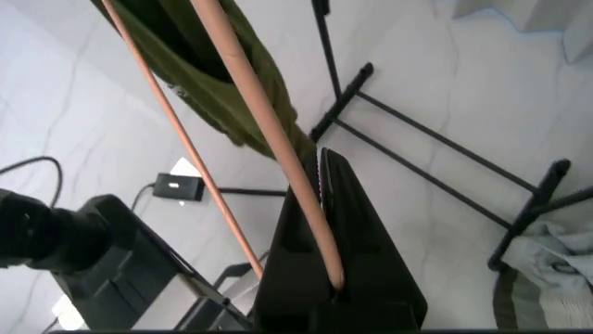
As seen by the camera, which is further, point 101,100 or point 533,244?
point 101,100

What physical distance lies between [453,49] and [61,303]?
181.1 cm

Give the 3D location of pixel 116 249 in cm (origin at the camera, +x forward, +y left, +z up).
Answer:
(46.2, 27.8, -12.9)

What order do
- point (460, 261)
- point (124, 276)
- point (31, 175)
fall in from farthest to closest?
point (31, 175)
point (460, 261)
point (124, 276)

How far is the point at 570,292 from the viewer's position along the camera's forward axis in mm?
491

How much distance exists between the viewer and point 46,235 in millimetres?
375

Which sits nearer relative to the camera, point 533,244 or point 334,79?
point 533,244

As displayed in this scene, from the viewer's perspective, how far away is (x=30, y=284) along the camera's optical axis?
1.203m

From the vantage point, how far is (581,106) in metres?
0.961

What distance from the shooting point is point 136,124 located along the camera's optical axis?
138.9 centimetres

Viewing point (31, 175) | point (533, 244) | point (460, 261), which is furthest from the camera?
point (31, 175)

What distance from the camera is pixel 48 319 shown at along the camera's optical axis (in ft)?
3.723

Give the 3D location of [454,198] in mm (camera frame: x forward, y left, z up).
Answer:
(980, -529, -104)

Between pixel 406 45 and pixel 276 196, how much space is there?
0.791m

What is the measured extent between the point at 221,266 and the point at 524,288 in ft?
2.939

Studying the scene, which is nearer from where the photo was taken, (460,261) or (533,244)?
(533,244)

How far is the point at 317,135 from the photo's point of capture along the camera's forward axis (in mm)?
1145

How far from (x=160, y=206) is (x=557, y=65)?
1558mm

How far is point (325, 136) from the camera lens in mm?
1165

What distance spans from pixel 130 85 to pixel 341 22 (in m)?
1.069

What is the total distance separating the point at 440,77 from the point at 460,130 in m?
0.225

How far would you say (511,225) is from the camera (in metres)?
0.897

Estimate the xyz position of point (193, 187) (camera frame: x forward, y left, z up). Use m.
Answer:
(1.176, 0.397, -0.084)
